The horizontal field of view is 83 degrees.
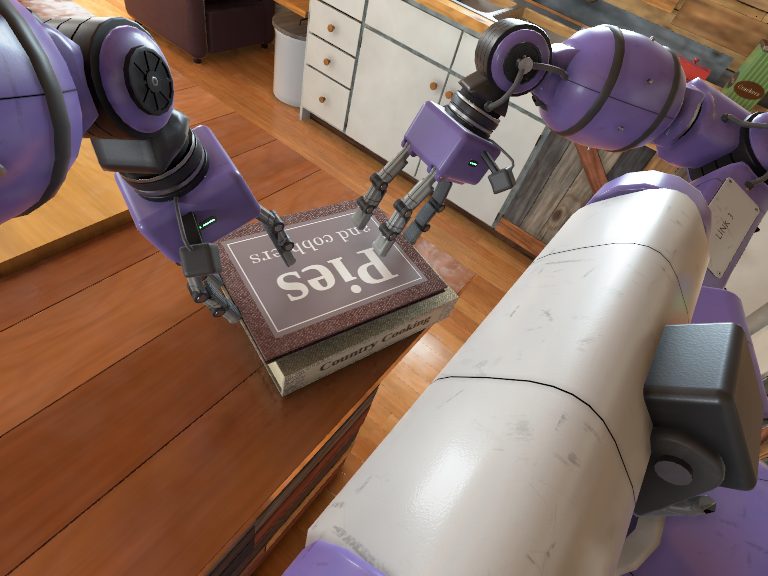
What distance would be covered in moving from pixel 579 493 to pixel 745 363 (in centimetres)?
9.6

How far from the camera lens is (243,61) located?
302.0 cm

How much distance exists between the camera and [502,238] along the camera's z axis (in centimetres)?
235.1

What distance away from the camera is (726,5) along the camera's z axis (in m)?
1.774

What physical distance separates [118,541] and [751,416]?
0.491 metres

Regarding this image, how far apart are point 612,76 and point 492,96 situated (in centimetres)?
12.0

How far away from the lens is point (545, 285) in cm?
21.3

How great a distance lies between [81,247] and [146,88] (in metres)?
0.438

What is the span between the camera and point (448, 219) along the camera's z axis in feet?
7.815

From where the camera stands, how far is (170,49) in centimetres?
290.0

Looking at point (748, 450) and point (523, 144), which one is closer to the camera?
point (748, 450)

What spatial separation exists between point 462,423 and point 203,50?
10.753 feet

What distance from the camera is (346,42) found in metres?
2.194

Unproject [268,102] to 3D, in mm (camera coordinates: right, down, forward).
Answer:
(-726, -1167, 2746)

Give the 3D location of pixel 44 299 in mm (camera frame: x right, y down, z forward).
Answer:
(-424, 14, 545)

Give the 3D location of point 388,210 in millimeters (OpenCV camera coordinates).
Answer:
(24, -411, 2315)

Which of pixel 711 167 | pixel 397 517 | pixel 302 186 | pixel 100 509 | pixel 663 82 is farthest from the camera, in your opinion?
pixel 302 186

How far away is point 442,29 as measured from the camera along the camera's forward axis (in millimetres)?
1879

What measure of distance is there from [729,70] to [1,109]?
8.232 feet

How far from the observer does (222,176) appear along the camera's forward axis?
34.5 cm

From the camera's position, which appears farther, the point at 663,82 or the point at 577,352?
the point at 663,82

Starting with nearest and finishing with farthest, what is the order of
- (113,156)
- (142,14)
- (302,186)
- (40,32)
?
(40,32) < (113,156) < (302,186) < (142,14)

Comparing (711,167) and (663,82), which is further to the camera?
(711,167)
